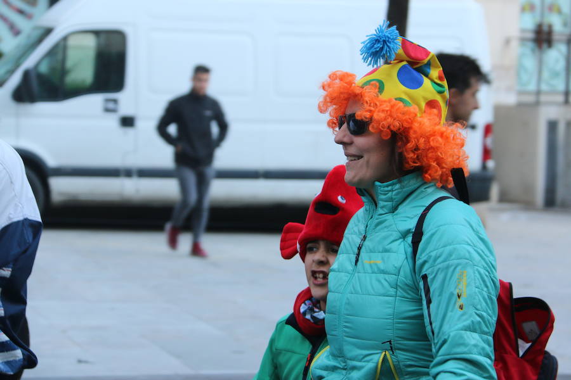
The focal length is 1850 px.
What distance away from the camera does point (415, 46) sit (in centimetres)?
435

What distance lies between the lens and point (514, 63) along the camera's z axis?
1222 inches

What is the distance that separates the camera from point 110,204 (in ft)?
68.7

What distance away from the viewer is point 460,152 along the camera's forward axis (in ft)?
13.9

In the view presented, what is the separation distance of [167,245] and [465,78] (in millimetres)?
11394

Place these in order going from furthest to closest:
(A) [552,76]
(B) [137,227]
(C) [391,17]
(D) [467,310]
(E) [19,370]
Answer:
(A) [552,76]
(B) [137,227]
(C) [391,17]
(E) [19,370]
(D) [467,310]

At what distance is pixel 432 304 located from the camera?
370cm

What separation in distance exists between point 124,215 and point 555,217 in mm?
7562

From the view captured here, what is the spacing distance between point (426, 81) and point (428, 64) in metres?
0.06

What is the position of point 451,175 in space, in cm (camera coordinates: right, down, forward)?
(39, -3, 438)

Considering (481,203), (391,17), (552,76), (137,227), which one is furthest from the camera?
(552,76)

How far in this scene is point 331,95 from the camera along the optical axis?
4.50m

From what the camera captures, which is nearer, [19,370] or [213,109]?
[19,370]

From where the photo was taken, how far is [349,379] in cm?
410

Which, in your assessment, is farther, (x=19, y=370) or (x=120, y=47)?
(x=120, y=47)

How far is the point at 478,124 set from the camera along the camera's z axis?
2200 centimetres

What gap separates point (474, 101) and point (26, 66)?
12926 mm

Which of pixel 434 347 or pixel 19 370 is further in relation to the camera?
pixel 19 370

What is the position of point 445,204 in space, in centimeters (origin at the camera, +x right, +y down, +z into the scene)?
(34, 3, 393)

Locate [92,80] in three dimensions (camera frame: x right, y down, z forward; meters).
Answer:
(-2.13, -1.21, 20.50)

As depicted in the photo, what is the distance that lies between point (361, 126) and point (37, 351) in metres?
6.45

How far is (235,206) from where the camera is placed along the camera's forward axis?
850 inches

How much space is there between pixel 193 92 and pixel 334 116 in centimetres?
1358
